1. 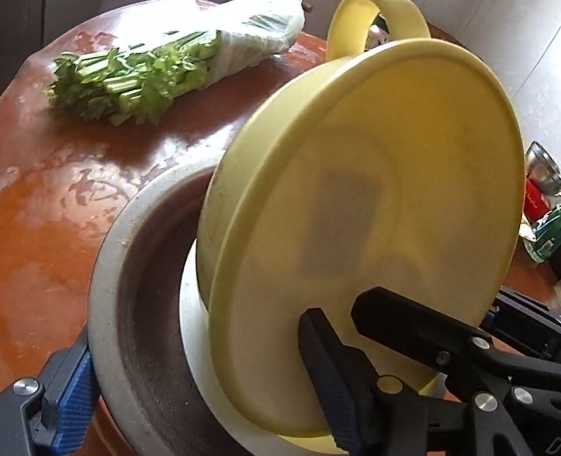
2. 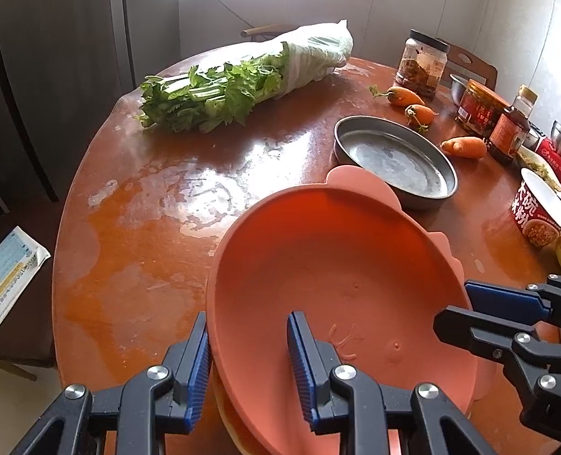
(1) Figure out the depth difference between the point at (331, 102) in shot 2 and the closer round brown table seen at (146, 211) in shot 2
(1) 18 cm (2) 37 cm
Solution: 1
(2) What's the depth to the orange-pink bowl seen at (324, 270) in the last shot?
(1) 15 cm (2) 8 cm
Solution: 1
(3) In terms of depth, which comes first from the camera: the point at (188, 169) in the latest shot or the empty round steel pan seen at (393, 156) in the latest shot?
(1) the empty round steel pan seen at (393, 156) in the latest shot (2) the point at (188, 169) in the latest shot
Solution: 2
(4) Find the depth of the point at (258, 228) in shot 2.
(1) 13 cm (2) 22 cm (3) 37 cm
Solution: 1
